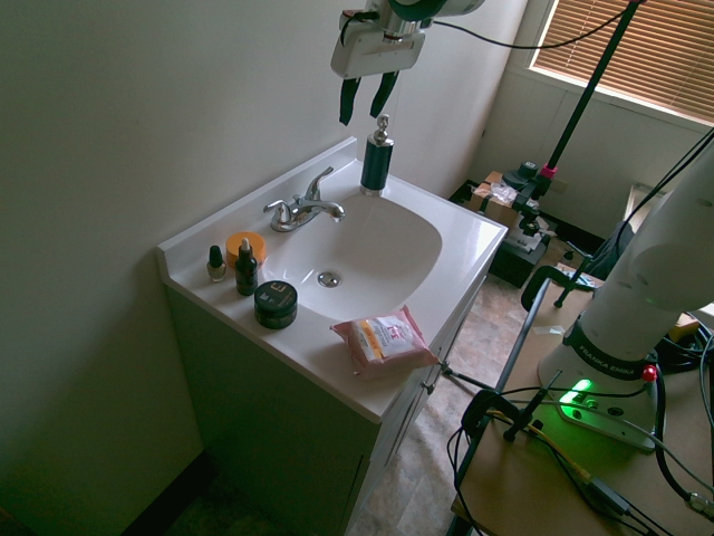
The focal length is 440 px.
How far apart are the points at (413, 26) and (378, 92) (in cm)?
14.9
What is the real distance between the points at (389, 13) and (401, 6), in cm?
11.6
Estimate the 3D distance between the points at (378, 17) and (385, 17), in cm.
1.1
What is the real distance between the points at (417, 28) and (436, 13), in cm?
16.7
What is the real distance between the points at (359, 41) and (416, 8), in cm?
13.7
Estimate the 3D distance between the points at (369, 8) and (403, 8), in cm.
14.1
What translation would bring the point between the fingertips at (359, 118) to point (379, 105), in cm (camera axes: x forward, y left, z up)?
0.6, -3.9, 2.8
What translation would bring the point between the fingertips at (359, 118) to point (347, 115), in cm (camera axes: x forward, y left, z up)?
-4.8, 2.3, -1.0
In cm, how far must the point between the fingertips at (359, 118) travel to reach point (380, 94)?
6.1
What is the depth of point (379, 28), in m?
0.701
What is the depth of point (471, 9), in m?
0.649
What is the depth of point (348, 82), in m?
0.757
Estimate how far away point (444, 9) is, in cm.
58.8
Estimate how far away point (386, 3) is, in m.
0.676
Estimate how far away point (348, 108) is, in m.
0.792
